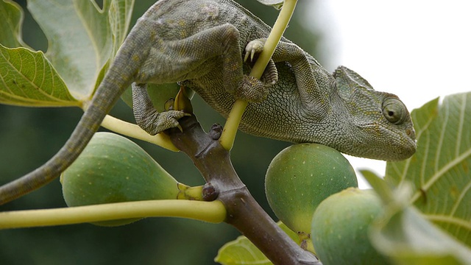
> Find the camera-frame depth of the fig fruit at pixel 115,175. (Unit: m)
Somewhere near 0.393 m.
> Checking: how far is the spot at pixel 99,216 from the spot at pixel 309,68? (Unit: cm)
It's about 16.2 cm.
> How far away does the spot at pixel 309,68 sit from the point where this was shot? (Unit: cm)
I'd estimate 46.4 cm.
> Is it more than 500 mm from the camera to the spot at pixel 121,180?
No
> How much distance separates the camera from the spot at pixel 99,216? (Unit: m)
Depth: 0.345 m.
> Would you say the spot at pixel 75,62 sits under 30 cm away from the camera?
No
